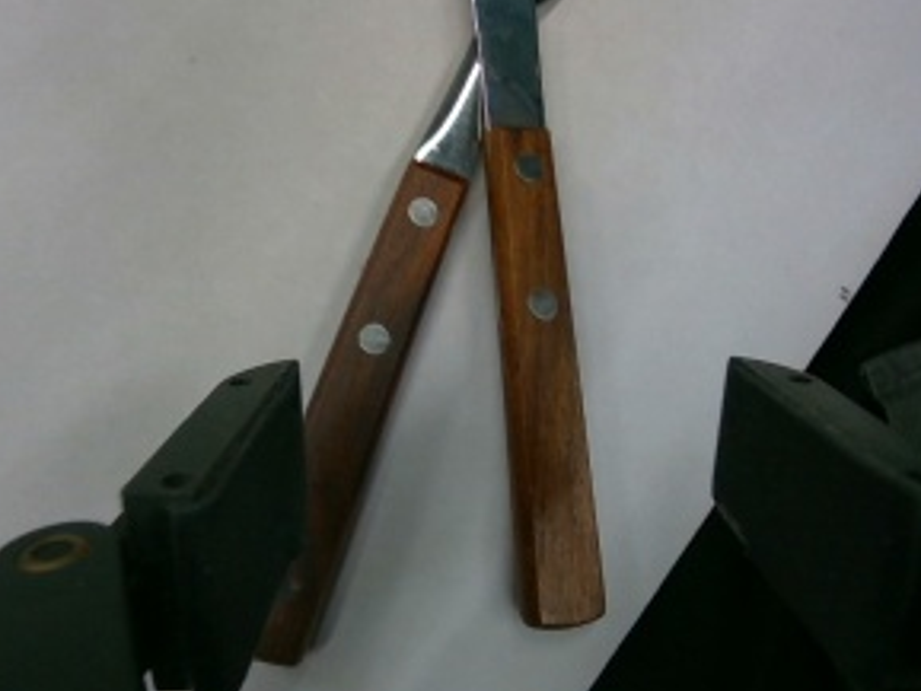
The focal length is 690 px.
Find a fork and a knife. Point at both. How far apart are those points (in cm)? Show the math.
Fork: pixel (380, 316), depth ≈ 13.1 cm
Knife: pixel (543, 342), depth ≈ 13.4 cm
Gap across the image ≈ 3.1 cm
Depth gap = 13.4 - 13.1 = 0.3 cm
Straight-line distance = √(gap across the image² + depth gap²) = √(3.1² + 0.3²) = 3.1 cm
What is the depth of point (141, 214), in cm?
13.9
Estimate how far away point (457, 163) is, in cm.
14.1
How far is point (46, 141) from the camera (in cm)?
13.8
